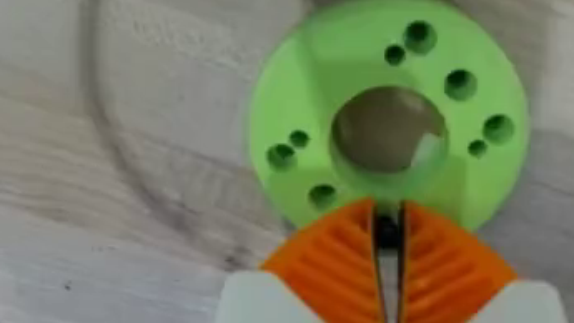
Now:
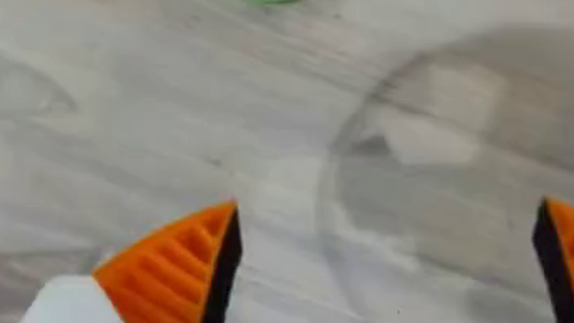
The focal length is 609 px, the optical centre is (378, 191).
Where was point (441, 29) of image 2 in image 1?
out of view
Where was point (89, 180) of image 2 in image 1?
out of view
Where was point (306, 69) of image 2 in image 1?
out of view
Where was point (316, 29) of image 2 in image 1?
hidden
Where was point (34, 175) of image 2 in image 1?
out of view
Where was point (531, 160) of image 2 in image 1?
out of view
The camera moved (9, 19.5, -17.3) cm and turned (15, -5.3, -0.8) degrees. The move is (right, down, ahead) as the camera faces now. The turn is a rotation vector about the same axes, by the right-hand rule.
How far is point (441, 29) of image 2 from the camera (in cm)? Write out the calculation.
Same point in image 1: out of view, so can't triangulate
Depth ~ 38.6 cm
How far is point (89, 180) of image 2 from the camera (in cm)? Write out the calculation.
Same point in image 1: out of view, so can't triangulate
Depth ~ 42.5 cm
